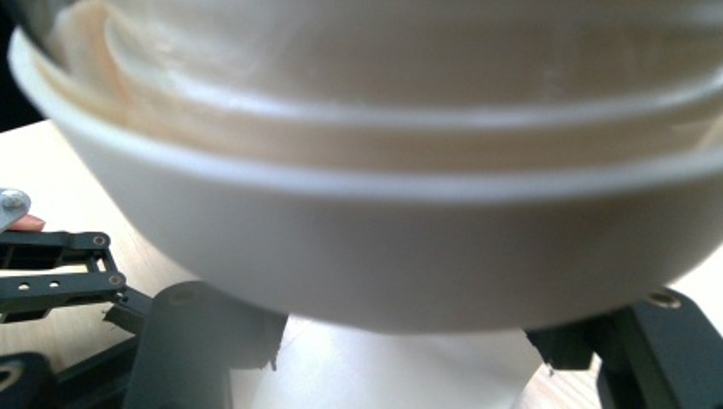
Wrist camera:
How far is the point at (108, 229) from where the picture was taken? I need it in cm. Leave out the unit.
27.1
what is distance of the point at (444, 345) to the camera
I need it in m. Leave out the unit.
0.202
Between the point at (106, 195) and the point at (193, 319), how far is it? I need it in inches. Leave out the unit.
11.7
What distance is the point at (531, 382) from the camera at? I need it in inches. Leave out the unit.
7.6
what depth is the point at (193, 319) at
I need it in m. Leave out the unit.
0.062
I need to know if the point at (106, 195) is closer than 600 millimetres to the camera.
yes
